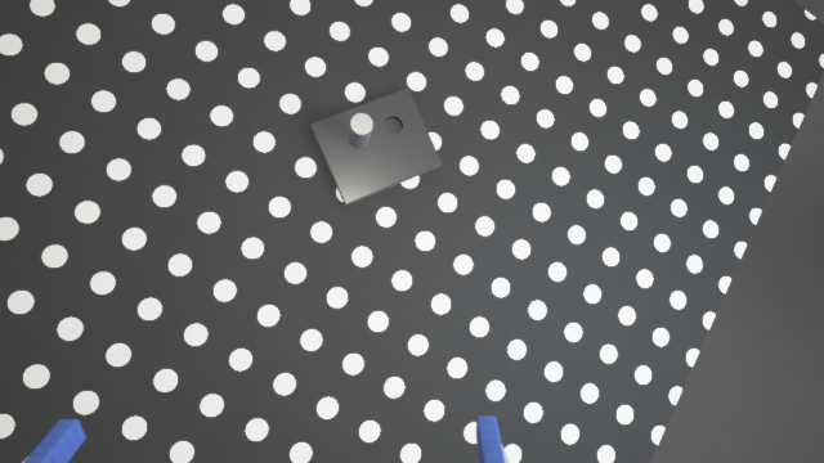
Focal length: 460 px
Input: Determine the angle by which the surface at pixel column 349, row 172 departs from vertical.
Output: 90°
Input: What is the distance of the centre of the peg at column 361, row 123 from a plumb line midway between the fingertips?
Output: 0.167 m
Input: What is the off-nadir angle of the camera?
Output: 11°
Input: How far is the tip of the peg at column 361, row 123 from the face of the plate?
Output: 0.042 m
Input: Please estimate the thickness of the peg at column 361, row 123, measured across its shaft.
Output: 0.018 m
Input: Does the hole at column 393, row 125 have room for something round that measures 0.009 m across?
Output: Yes
